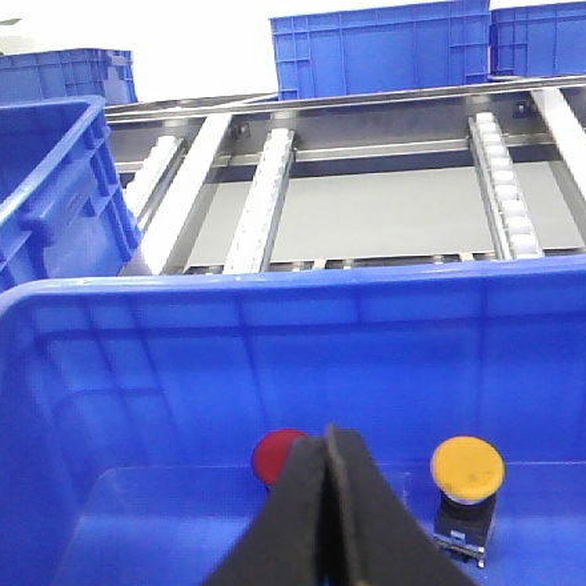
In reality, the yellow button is 3.8cm wide.
